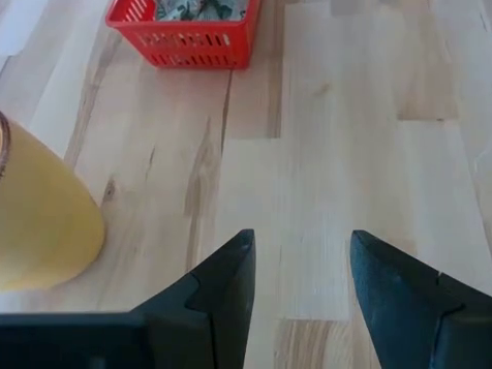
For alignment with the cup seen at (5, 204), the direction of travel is left.
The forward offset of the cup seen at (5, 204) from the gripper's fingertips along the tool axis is 3 centimeters.
